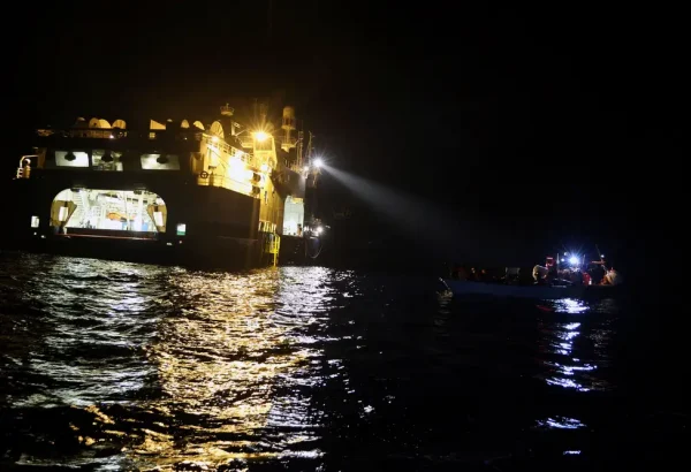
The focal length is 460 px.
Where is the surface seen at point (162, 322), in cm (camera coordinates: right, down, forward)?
(-376, 179, 955)

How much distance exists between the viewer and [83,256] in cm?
2931

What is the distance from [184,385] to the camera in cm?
571

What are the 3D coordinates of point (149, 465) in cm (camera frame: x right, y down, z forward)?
(-154, 181, 364)

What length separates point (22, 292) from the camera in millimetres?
11570

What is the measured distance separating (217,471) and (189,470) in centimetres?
21

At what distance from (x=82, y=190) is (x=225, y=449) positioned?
33182 mm

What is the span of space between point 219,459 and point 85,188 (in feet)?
108

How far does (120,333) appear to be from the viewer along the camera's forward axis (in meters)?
8.30

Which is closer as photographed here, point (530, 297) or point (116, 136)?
point (530, 297)

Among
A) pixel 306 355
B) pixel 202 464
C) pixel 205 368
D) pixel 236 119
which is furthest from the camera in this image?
pixel 236 119

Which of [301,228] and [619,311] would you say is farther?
[301,228]

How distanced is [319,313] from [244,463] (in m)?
9.46

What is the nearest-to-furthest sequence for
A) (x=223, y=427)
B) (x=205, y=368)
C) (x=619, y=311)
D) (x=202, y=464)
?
(x=202, y=464) → (x=223, y=427) → (x=205, y=368) → (x=619, y=311)

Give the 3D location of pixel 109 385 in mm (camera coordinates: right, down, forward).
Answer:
(-2797, 1771, 5508)

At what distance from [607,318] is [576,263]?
16.7 meters

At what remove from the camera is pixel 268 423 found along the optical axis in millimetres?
4672

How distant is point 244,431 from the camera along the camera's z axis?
4426 mm

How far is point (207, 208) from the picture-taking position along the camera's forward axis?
31.0 metres

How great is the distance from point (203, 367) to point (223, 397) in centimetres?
132

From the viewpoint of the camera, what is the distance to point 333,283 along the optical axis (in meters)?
26.1

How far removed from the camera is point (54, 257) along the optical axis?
86.5 feet

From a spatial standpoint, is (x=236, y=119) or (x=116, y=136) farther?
(x=236, y=119)
